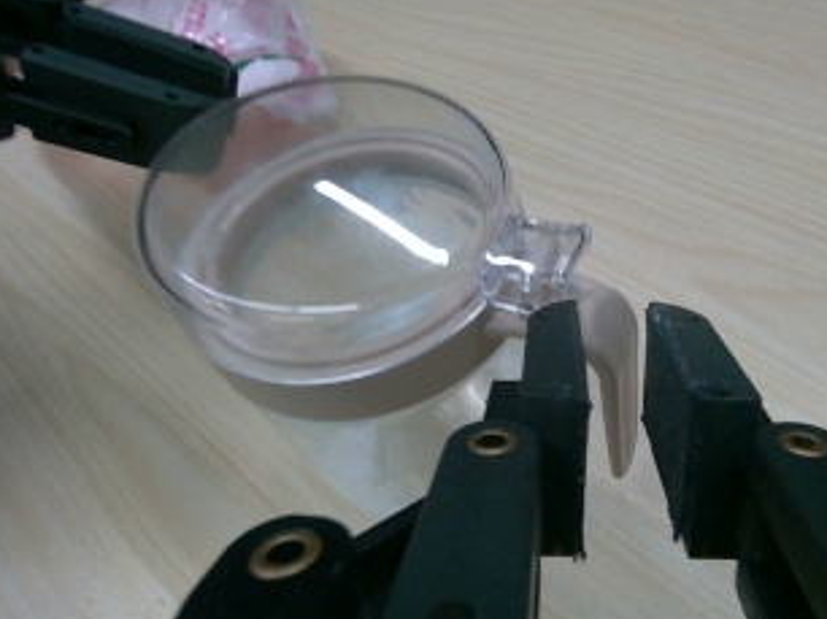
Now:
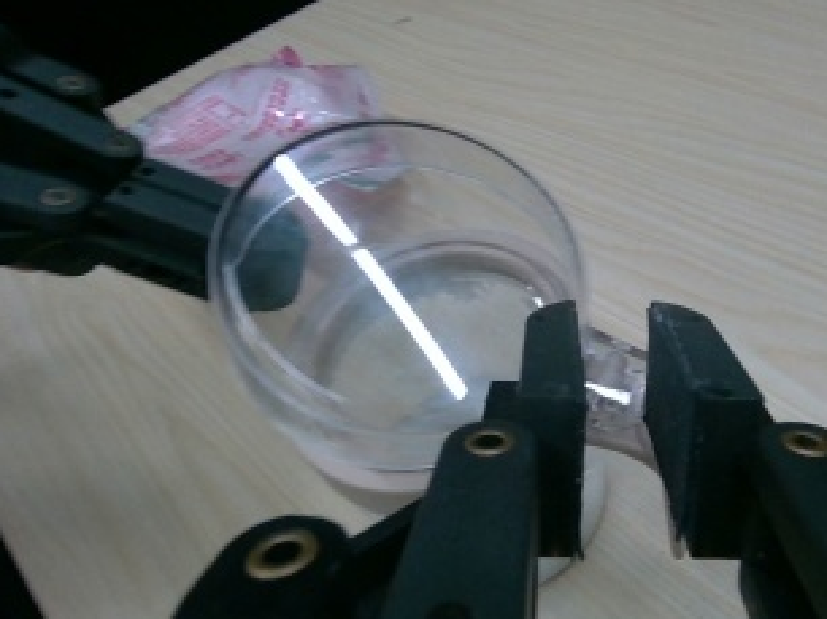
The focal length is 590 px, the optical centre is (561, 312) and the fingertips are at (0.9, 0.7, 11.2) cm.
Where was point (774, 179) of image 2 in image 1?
[719, 123]
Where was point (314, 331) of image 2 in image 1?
[219, 225]
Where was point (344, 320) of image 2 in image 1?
[258, 219]
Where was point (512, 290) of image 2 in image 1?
[445, 199]
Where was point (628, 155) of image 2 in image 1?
[573, 97]
